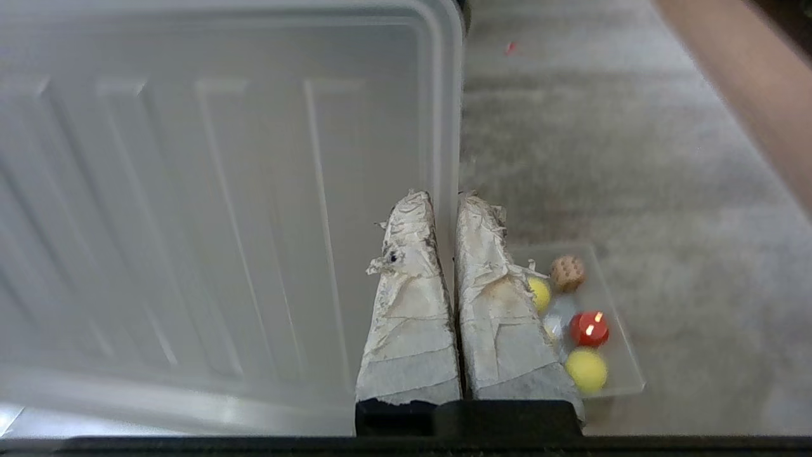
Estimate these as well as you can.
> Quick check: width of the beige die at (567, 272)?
6.0 cm
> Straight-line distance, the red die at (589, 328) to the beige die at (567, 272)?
10.6 cm
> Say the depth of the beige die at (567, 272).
74.2 cm
